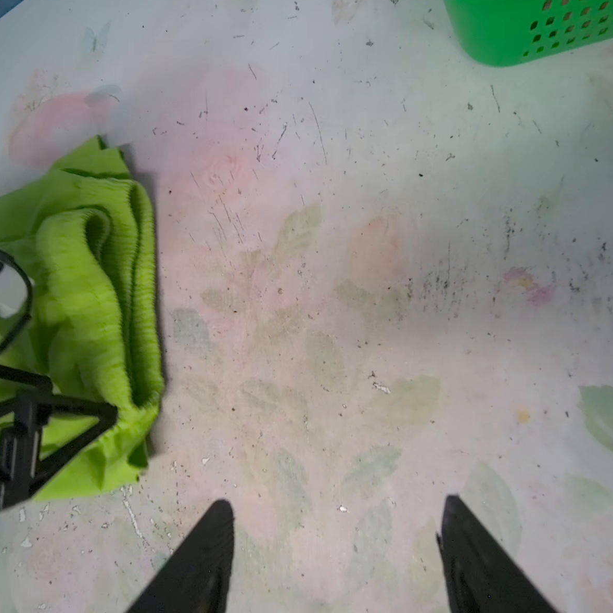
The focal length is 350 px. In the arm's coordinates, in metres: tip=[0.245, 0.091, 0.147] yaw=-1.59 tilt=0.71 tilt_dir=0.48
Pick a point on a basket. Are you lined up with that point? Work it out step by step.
Basket: pixel (515, 26)
Going straight down, the gripper lands at: (410, 430)
Error right in the image ~ 0.068 m
Error up in the image ~ 0.198 m
Image right, in the arm's axes = (cos(yaw), sin(yaw)) = (cos(-1.59), sin(-1.59)) = (-0.019, -1.000)
Image up, in the arm's axes = (-sin(yaw), cos(yaw)) = (1.000, -0.019)
Move = error right * image right + error up * image up = 0.068 * (-0.019, -1.000) + 0.198 * (1.000, -0.019) = (0.197, -0.072) m
Target = tip + move = (0.245, 0.091) + (0.197, -0.072) = (0.442, 0.019) m
Length of the move = sqrt(0.197**2 + (-0.072)**2) = 0.210 m
Lined up (within 0.02 m)? 0.210 >= 0.02, so no
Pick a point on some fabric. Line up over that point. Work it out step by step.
Fabric: pixel (74, 226)
Going straight down, the gripper lands at: (410, 430)
Error right in the image ~ -0.253 m
Error up in the image ~ 0.143 m
Image right, in the arm's axes = (cos(yaw), sin(yaw)) = (cos(-1.59), sin(-1.59)) = (-0.019, -1.000)
Image up, in the arm's axes = (-sin(yaw), cos(yaw)) = (1.000, -0.019)
Move = error right * image right + error up * image up = -0.253 * (-0.019, -1.000) + 0.143 * (1.000, -0.019) = (0.148, 0.250) m
Target = tip + move = (0.245, 0.091) + (0.148, 0.250) = (0.393, 0.341) m
Length of the move = sqrt(0.148**2 + 0.250**2) = 0.291 m
Lined up already (within 0.02 m)? 0.291 >= 0.02, so no
